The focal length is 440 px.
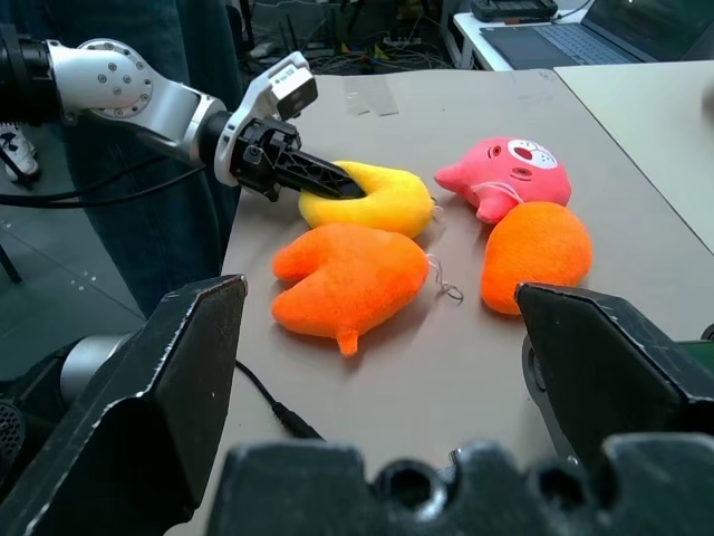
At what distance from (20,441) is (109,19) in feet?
1.358

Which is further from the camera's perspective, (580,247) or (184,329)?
(580,247)

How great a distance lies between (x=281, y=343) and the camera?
28.6 cm

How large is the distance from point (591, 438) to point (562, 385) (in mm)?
12

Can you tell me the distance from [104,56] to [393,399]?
1.020 ft

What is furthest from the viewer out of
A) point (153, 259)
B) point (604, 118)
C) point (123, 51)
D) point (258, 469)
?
point (153, 259)

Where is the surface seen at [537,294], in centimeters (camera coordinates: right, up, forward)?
(4.0, -0.7, 9.4)

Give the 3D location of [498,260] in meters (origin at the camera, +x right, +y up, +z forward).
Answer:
(0.098, 0.002, 0.294)

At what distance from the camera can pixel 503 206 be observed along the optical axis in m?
0.332

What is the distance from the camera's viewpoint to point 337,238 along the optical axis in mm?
303

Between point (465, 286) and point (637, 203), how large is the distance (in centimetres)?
19.7

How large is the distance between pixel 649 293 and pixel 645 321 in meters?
0.291

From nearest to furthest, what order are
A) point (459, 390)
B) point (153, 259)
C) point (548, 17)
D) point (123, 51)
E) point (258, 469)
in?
point (258, 469)
point (459, 390)
point (123, 51)
point (153, 259)
point (548, 17)

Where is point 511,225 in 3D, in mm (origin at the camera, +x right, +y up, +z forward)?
(113, 26, 309)

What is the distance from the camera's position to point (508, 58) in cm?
91.4

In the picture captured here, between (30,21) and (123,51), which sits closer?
(123,51)

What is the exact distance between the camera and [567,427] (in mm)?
85

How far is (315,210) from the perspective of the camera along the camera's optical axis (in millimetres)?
350

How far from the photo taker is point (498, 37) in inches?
39.36

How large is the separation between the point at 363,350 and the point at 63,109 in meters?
0.276

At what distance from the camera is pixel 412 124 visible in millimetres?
492

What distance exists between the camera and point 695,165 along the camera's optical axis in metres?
0.430

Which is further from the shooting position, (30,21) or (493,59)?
(493,59)
